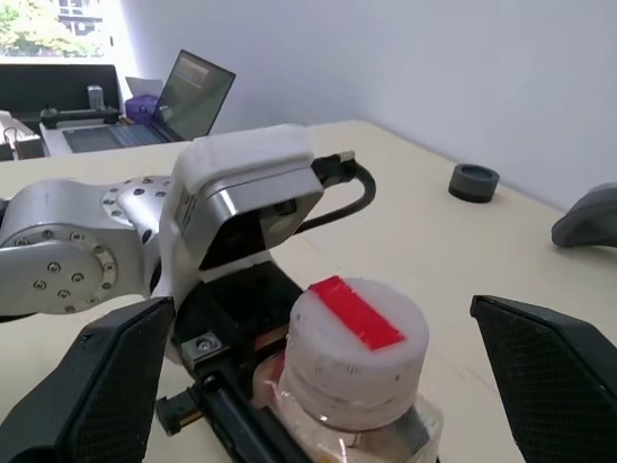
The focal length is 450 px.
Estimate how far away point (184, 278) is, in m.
0.17
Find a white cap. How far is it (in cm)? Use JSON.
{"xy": [354, 386], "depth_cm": 12.3}
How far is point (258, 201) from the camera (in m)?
0.14
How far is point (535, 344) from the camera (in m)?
0.08
